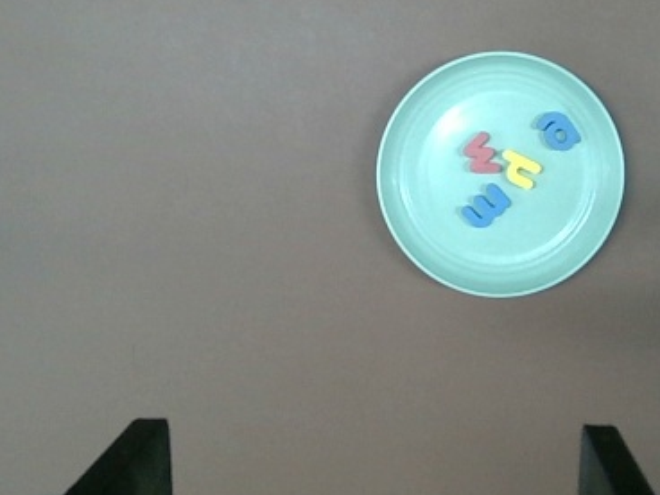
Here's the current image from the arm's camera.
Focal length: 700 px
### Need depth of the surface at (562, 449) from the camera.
About 0.602 metres.

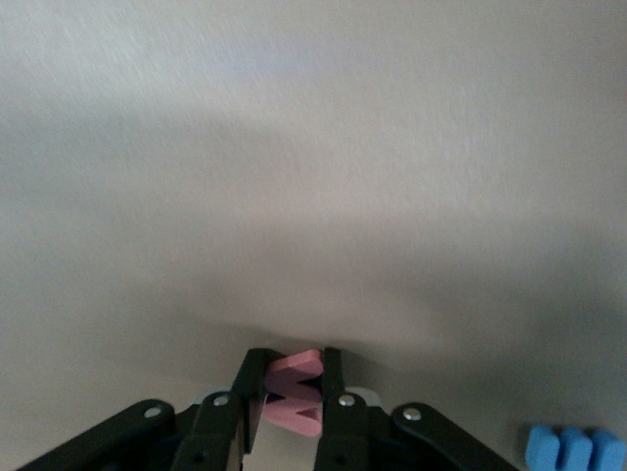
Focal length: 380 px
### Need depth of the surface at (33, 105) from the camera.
About 0.137 metres.

